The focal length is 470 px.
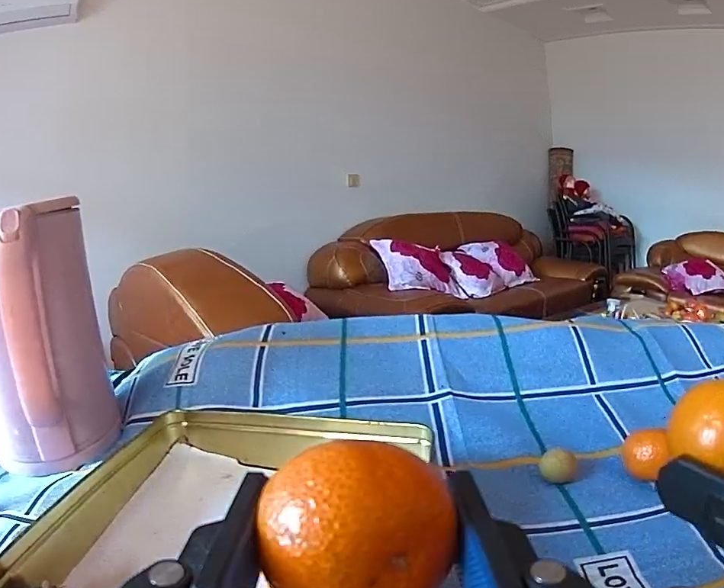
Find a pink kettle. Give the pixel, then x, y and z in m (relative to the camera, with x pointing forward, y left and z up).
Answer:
(32, 333), at (0.256, 0.221, -0.018)

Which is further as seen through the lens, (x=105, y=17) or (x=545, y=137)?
(x=545, y=137)

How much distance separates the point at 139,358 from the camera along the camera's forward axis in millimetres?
1626

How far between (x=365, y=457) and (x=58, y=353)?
327mm

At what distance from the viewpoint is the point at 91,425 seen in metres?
0.343

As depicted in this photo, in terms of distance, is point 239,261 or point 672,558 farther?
point 239,261

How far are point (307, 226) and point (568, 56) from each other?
3.347 metres

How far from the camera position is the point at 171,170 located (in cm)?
227.7

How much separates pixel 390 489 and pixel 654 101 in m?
4.620

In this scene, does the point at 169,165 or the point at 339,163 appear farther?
the point at 339,163

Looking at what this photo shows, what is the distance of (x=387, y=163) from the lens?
312.3 cm

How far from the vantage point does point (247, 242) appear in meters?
2.592

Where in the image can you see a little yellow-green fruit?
(558, 464)

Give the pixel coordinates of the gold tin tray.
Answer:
(295, 428)

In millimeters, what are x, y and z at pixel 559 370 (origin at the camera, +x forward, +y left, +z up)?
(398, -182, -65)

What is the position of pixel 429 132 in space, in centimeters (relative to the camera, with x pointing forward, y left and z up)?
(332.4, -50.0, 121.9)

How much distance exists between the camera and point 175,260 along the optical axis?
4.586 feet

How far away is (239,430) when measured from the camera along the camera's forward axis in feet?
1.013

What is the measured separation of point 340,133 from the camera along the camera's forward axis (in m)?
2.880

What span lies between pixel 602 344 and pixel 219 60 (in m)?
2.591
